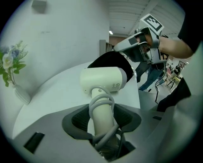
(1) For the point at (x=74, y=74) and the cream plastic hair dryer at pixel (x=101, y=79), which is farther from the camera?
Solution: The point at (x=74, y=74) is farther.
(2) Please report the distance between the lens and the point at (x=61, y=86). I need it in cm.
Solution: Approximately 21 centimeters.
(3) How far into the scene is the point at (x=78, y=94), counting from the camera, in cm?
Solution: Close to 18 centimeters.
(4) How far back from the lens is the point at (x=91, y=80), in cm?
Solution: It's 10 centimeters away.
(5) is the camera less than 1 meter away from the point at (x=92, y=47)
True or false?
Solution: True.
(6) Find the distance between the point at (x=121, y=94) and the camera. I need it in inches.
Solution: I'd say 7 inches.
